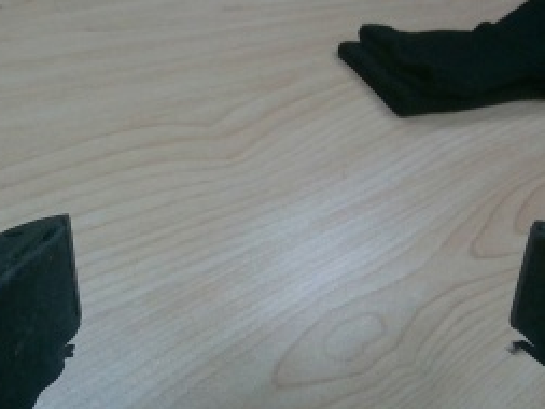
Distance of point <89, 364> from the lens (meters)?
roughly 0.133 metres
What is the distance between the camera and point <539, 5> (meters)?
roughly 0.364 metres
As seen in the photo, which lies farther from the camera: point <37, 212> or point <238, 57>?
point <238, 57>
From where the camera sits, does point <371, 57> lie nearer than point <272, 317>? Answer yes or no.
no
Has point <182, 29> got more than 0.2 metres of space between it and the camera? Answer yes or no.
yes
